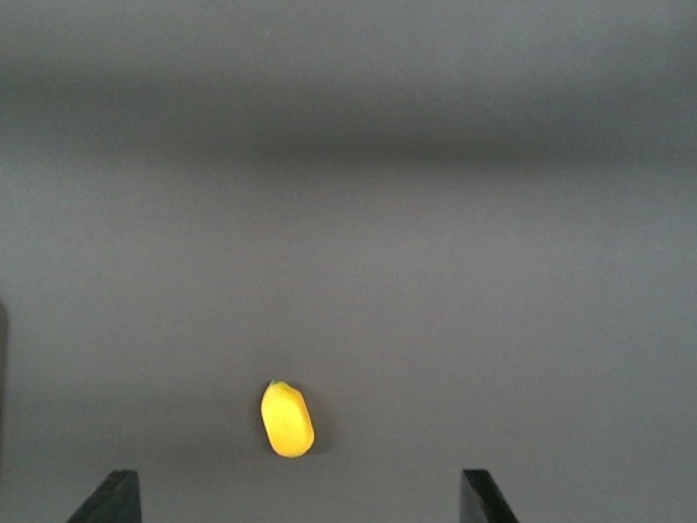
From the lens, the spot at pixel [12, 157] is about 59.2 centimeters away.
From the lens, the spot at pixel [354, 345] is about 60.3 centimeters away.
From the lens, the spot at pixel [368, 495] is about 60.5 centimeters away.
From the lens, the spot at pixel [140, 242] is about 59.5 centimeters away.
From the lens, the spot at pixel [250, 44] is about 60.4 centimeters away.
